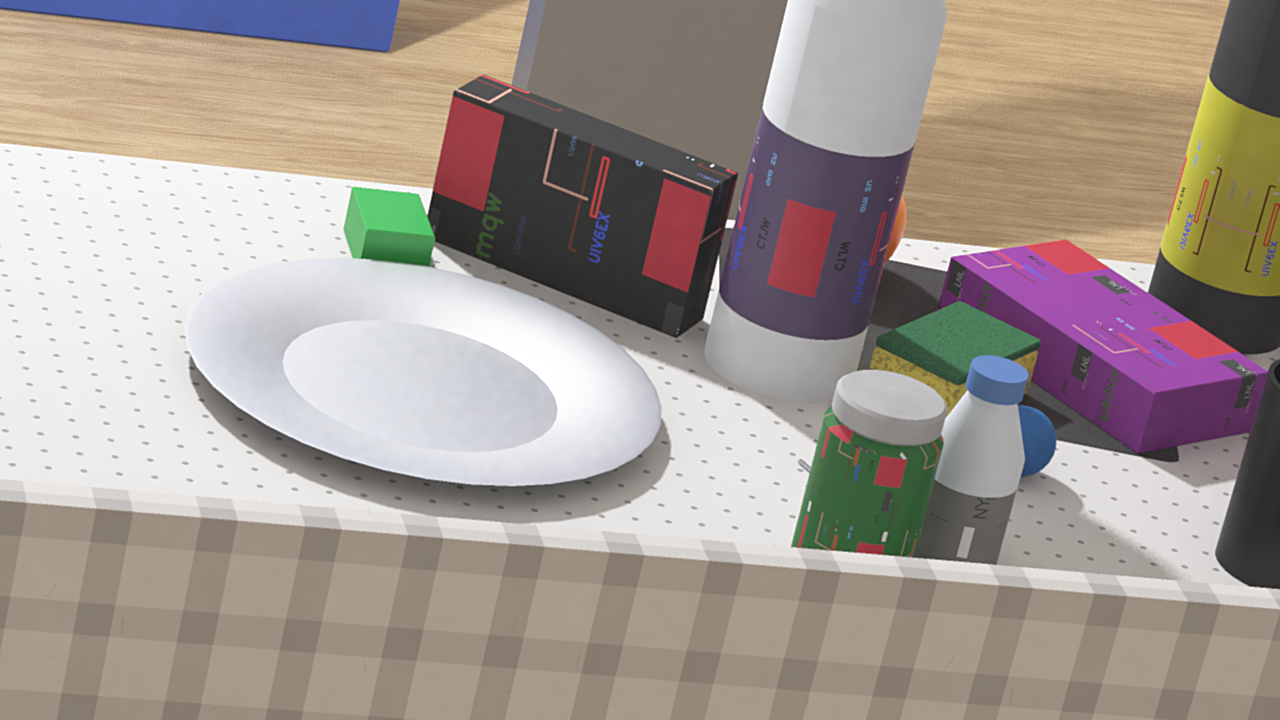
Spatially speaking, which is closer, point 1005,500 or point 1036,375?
point 1005,500

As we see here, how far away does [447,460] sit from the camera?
2678 mm

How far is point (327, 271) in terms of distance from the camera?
2853mm

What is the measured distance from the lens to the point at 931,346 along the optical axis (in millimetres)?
2879

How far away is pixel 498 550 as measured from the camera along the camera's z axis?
7.587 feet

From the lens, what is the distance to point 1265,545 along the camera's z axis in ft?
9.051

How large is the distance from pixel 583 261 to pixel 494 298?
71 mm

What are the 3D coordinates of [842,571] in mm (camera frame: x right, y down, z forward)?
(95, 99, 2358)

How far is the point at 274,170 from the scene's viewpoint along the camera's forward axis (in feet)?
15.611

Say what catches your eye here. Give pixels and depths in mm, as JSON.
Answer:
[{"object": "block", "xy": [388, 226], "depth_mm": 2887}, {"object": "plate", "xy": [423, 371], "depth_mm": 2785}]

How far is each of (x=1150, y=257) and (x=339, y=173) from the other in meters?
0.831

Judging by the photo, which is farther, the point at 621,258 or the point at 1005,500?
the point at 621,258

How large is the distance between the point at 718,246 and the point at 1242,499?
0.350 meters

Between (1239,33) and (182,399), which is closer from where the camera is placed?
(182,399)

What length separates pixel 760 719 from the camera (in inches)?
93.94

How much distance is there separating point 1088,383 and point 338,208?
45.2 centimetres

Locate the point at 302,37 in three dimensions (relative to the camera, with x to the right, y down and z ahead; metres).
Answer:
(-0.338, -0.323, 5.047)

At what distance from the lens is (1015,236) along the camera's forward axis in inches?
196.66
